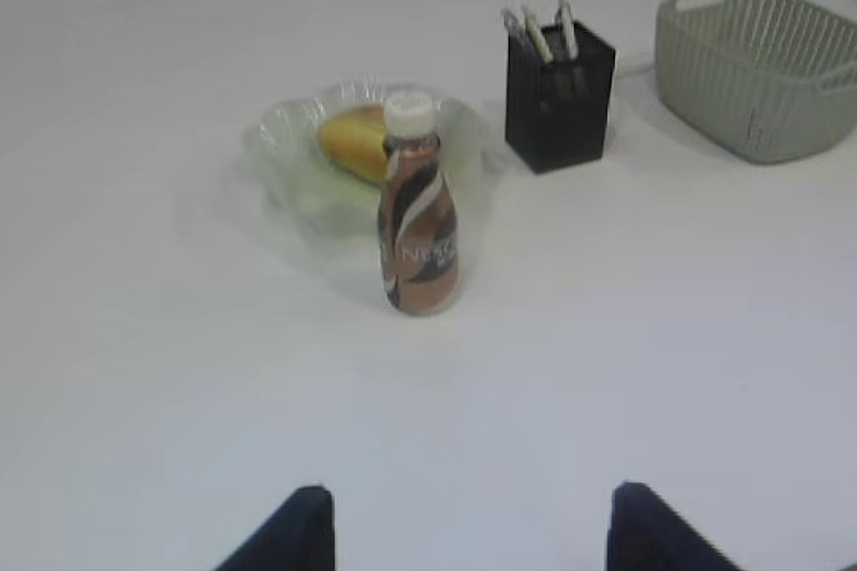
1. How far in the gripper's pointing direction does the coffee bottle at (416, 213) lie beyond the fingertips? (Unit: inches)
15.6 inches
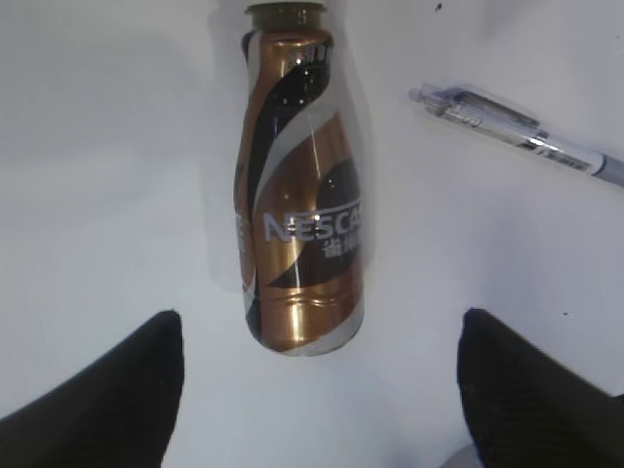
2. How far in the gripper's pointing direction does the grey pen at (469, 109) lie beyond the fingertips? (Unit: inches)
5.0 inches
